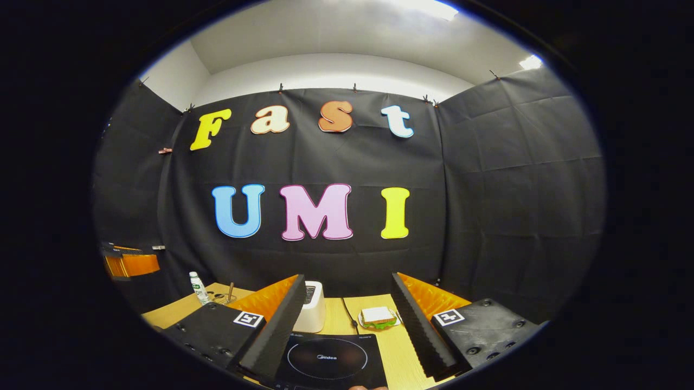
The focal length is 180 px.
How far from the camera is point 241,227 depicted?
0.802 meters

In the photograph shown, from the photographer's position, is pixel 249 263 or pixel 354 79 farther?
pixel 354 79

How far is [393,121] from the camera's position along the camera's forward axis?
0.953m

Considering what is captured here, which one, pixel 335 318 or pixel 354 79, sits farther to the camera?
pixel 354 79

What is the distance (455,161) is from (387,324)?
1036mm

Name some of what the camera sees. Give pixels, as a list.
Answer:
- flat black induction cooktop [328, 360]

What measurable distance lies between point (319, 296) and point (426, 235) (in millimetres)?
721

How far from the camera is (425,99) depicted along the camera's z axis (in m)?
1.041

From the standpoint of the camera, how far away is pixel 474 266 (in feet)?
2.327

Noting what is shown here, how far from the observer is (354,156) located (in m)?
0.906

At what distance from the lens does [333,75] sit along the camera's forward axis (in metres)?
1.017

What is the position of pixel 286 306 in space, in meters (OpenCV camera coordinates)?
(-0.040, 0.081, 0.089)

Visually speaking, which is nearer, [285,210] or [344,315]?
[344,315]

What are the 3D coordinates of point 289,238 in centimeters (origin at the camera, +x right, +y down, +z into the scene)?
(-29.5, 22.7, 83.7)

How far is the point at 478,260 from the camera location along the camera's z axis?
69.6 cm

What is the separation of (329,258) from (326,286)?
0.620ft

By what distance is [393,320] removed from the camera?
1.428 feet

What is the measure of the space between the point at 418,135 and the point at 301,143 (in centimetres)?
71.9
